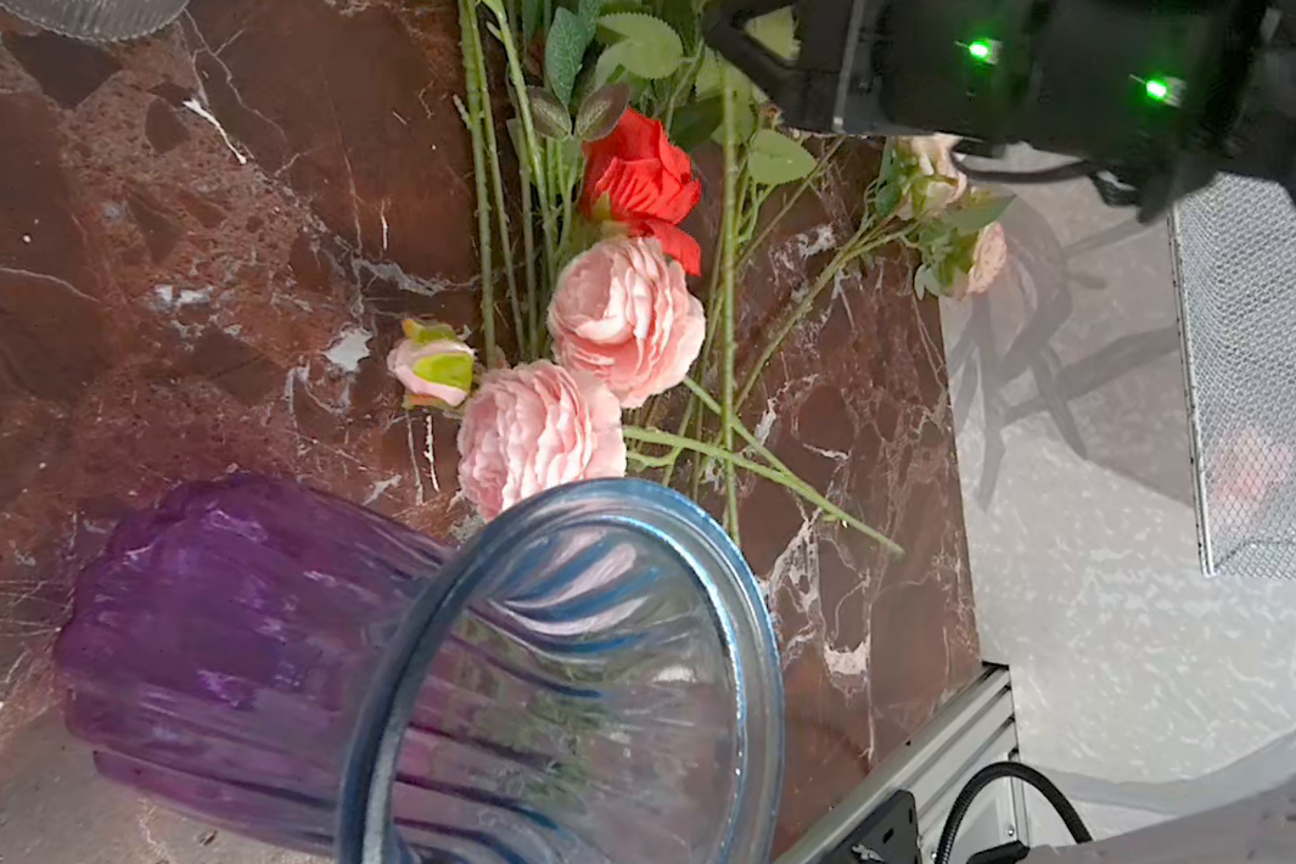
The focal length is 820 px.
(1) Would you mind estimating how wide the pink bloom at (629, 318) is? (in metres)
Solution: approximately 0.063 m
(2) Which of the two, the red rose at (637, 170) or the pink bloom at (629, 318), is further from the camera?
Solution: the red rose
